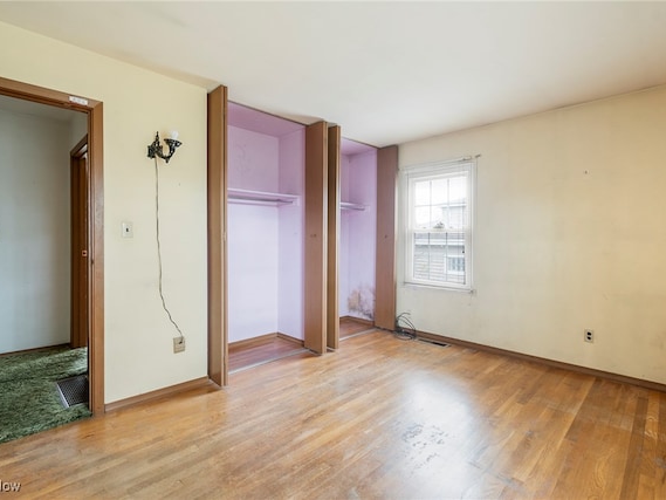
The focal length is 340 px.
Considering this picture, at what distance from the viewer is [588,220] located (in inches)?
124

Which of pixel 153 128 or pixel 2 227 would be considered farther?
pixel 2 227

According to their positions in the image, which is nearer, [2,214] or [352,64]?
[352,64]

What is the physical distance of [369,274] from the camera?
5.04 m

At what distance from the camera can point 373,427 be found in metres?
2.23

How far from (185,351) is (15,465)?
1.13m

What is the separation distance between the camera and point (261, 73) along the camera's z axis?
8.46 feet

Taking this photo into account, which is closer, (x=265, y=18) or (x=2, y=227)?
(x=265, y=18)

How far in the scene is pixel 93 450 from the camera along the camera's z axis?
1955 mm

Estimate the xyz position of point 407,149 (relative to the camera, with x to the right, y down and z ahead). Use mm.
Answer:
(977, -1313, 4473)

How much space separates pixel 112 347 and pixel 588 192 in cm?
412

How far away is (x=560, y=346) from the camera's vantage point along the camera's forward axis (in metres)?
3.32

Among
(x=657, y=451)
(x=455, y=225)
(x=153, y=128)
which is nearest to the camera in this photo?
(x=657, y=451)

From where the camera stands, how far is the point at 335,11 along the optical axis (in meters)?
1.85

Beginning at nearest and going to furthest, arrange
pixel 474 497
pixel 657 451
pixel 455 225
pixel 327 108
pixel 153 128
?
pixel 474 497 < pixel 657 451 < pixel 153 128 < pixel 327 108 < pixel 455 225

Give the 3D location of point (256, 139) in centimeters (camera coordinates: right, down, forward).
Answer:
(-91, -132, 410)

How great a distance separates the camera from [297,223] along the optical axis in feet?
13.3

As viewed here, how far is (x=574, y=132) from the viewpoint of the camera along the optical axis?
3198 millimetres

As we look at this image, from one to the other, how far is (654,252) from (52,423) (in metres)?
4.64

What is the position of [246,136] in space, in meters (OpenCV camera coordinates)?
(-1.01, -1.33, 4.00)

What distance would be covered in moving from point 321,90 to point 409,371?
263 centimetres

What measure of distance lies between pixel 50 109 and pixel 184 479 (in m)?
3.79

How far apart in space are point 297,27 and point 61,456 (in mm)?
2785
